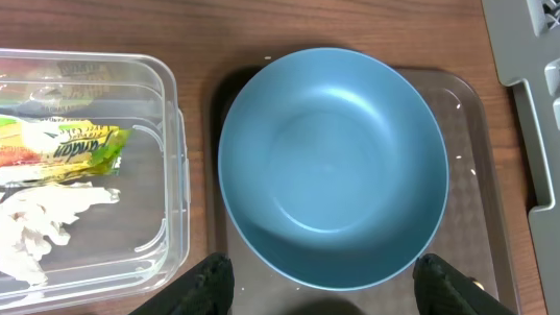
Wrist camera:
Give me the width of the blue plate, please.
A) 2.3 in B) 14.6 in C) 7.9 in D) 4.2 in
=> C
How far does the blue plate lie from the point of view of this shot?
A) 8.7 in B) 13.0 in
=> B
